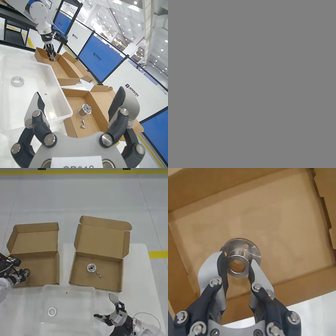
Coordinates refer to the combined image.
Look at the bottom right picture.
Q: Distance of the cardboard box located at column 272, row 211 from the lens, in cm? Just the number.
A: 20.8
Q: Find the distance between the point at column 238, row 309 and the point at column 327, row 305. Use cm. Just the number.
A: 19.5
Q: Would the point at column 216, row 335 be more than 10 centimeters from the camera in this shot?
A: no
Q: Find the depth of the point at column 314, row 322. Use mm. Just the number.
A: 232
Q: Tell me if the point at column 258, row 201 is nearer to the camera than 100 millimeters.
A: no
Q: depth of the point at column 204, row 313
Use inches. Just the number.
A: 2.6
